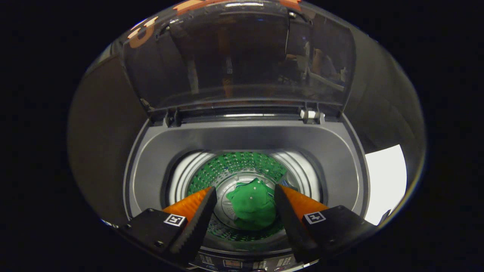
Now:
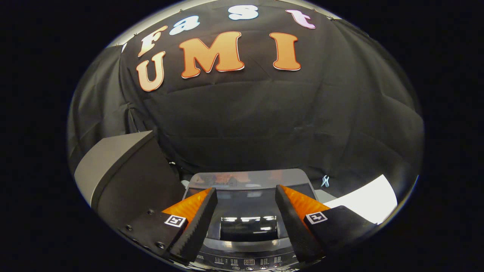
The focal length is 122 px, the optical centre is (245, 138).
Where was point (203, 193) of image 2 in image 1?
on the gripper
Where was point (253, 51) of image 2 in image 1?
out of view
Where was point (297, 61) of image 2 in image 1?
out of view
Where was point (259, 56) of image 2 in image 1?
out of view
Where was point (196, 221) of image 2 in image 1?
on the gripper
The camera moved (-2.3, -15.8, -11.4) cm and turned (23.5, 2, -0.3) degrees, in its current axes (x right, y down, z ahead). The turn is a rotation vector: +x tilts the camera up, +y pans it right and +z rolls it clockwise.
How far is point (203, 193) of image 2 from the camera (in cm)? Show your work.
In image 1: it moves with the camera, so can't triangulate
Depth ≈ 12.9 cm
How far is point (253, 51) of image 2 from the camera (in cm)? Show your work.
In image 1: out of view, so can't triangulate
Depth ≈ 50.1 cm
